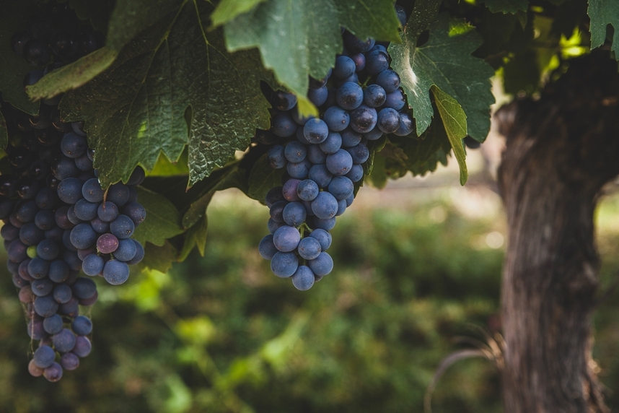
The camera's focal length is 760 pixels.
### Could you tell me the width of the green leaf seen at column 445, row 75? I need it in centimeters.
Approximately 8.1 centimetres.

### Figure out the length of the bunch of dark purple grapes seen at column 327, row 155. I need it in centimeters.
It comes to about 15.9 centimetres.

